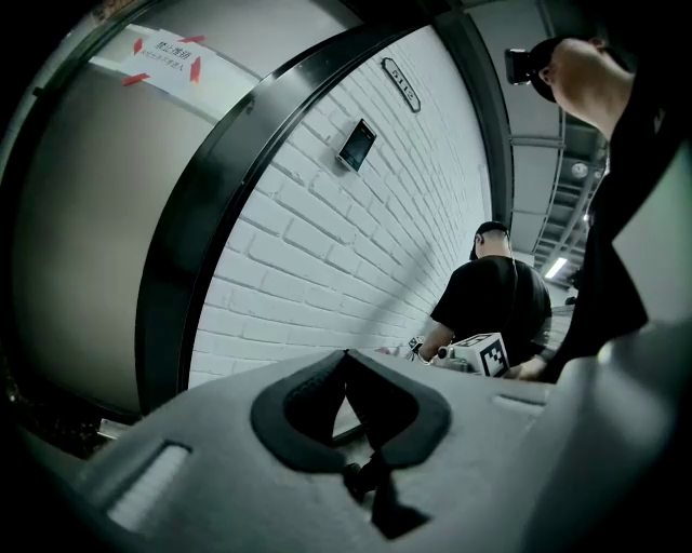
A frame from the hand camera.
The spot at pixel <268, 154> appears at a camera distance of 25 centimeters.
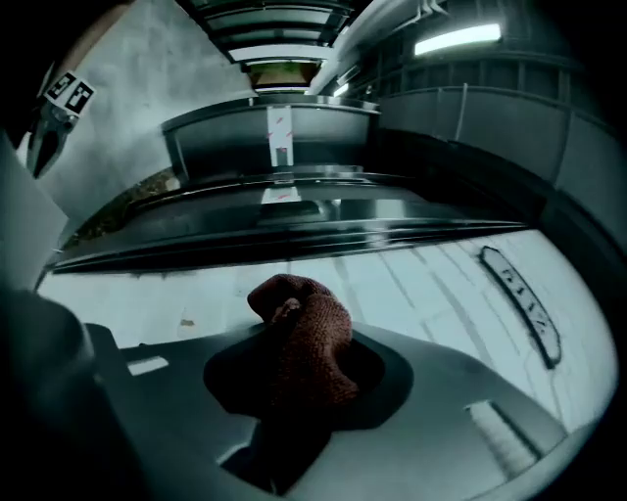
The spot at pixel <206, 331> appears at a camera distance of 12 centimeters.
